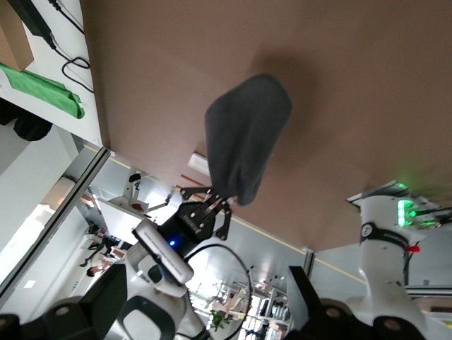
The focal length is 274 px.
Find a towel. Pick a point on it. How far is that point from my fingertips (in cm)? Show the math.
Where the fingertips would meet: pixel (209, 270), depth ≈ 16.4 cm
Towel: pixel (247, 134), depth ≈ 56.6 cm
Forward = object depth - fingertip depth = 56.6 - 16.4 = 40.2 cm
Right of the fingertips ≈ 5.2 cm
Down from the fingertips ≈ -13.4 cm
Straight-line distance = sqrt(forward^2 + right^2 + down^2) = sqrt(40.2^2 + 5.2^2 + (-13.4)^2) = 42.7 cm
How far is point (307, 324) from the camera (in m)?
0.098
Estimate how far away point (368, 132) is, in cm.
66.8
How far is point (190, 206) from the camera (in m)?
0.578
